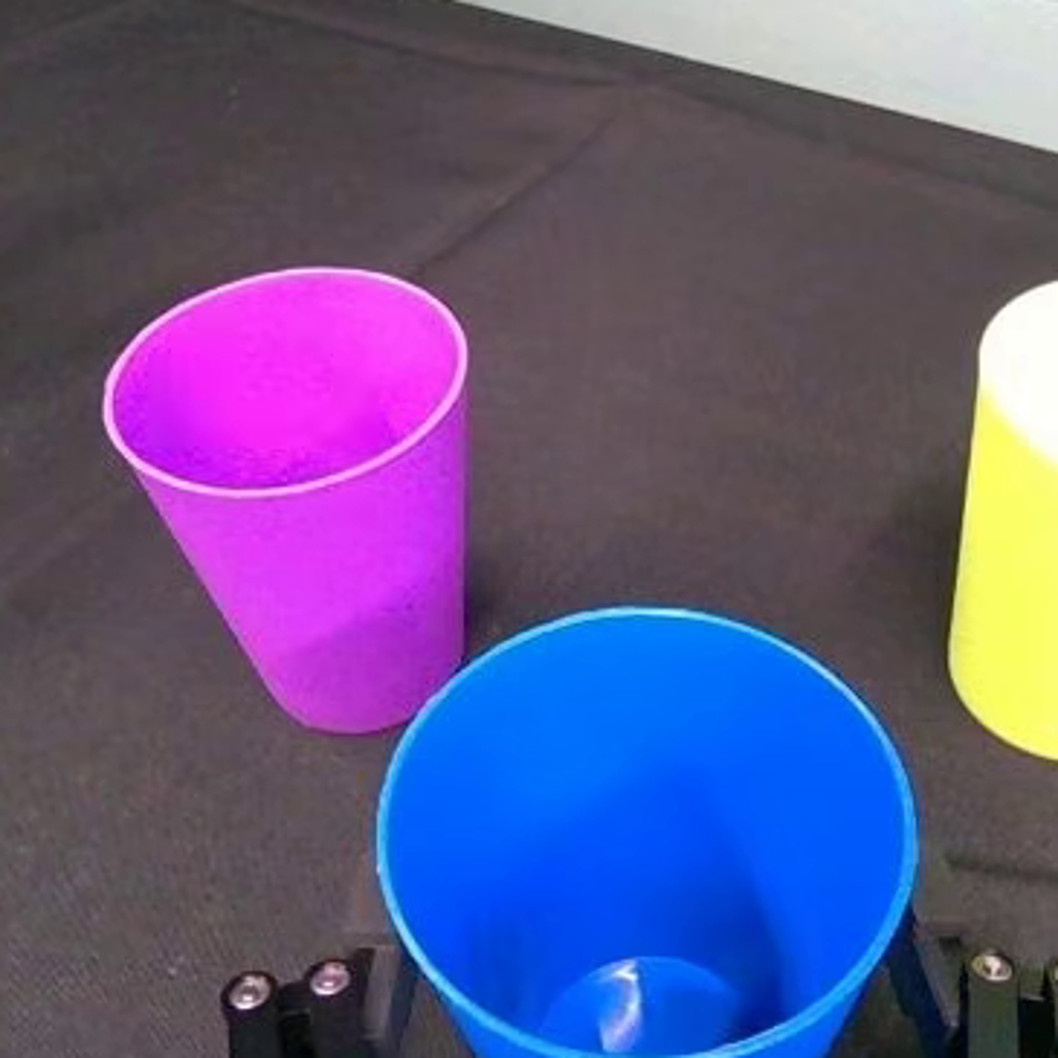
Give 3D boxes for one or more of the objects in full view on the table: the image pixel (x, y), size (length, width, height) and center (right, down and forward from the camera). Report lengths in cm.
purple plastic cup: [300, 436], [6.2, 6.1, 8.2], [-4.0, 0.1, 23.1] cm

